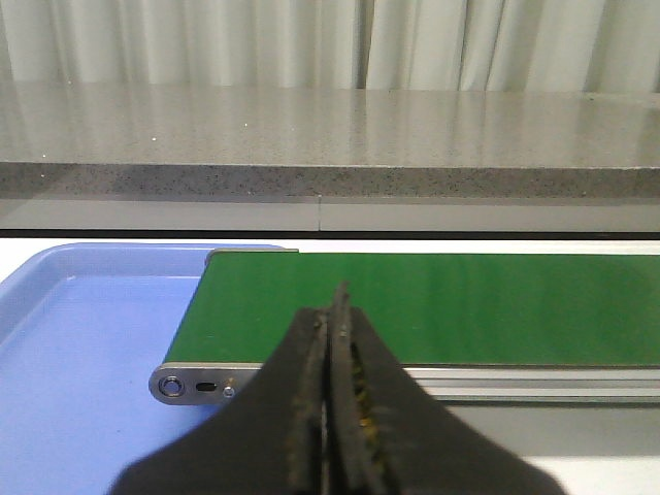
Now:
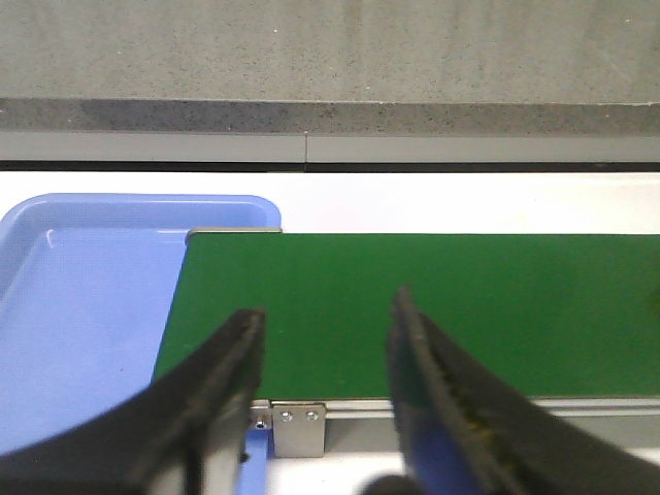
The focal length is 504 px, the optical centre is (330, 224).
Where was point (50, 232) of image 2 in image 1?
[70, 279]
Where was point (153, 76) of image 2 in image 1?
[183, 151]
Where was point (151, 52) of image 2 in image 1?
[182, 139]
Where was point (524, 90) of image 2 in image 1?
[519, 160]
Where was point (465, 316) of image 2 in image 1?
[484, 312]
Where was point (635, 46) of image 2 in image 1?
[617, 136]
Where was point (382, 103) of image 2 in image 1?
[390, 167]
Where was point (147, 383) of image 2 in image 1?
hidden
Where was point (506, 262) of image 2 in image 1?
[521, 275]
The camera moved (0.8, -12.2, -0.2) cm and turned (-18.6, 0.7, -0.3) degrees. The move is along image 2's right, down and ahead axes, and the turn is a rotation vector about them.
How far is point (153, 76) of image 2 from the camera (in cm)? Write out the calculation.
Match in image 1: (183, 151)
Lens distortion: small
Corrected for the turn = (183, 151) rotated by (18.6, -0.7, 0.3) degrees = (161, -33)
Shift in y = -33 - 76 = -109 px
Pixels from centre = -33 - 224 = -257 px
Depth = (focal length * move down - pixels from centre * move ahead) / shift = (504 * (-12.2) - (-257) * (-0.2)) / (-109) = (-6148.8 - 51.4) / (-109) = -6200.2 / (-109) = 56.9 cm
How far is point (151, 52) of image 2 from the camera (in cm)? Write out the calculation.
Match in image 1: (182, 139)
Lens distortion: small
Corrected for the turn = (182, 139) rotated by (18.6, -0.7, 0.3) degrees = (158, -48)
Shift in y = -48 - 52 = -100 px
Pixels from centre = -48 - 224 = -272 px
Depth = (focal length * move down - pixels from centre * move ahead) / shift = (504 * (-12.2) - (-272) * (-0.2)) / (-100) = (-6148.8 - 54.4) / (-100) = -6203.2 / (-100) = 62.0 cm
